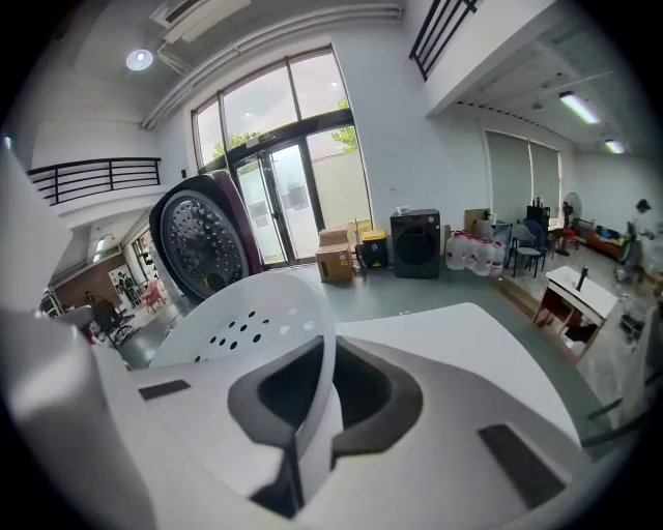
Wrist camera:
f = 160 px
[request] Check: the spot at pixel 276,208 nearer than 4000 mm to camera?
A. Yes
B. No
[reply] A. Yes
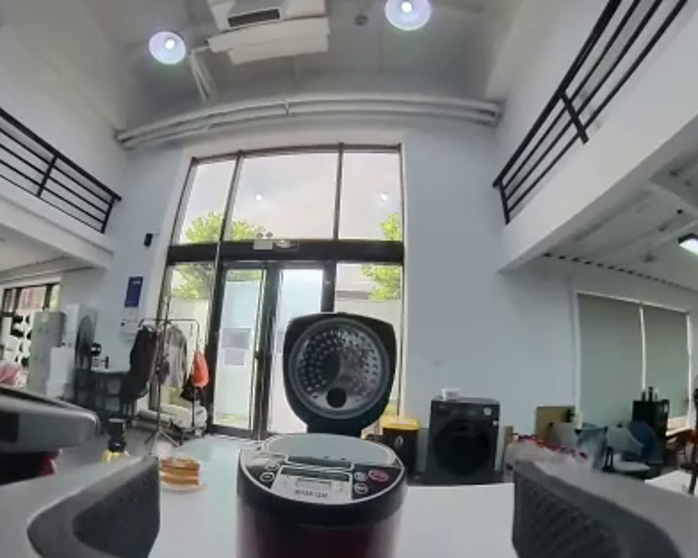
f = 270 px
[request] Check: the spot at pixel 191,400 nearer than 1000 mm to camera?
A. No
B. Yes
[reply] A. No
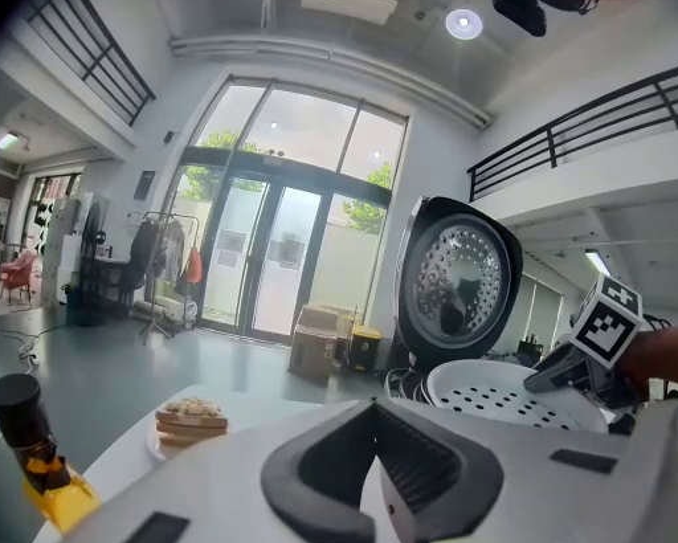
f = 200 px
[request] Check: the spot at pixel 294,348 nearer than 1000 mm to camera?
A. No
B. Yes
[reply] A. No
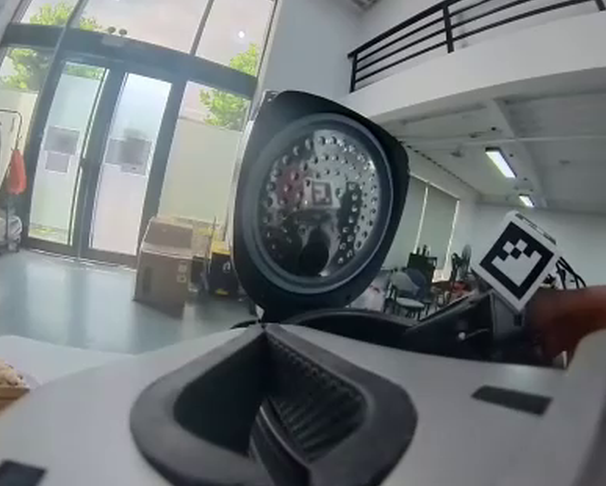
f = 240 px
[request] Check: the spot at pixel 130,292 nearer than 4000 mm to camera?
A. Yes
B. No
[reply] A. Yes
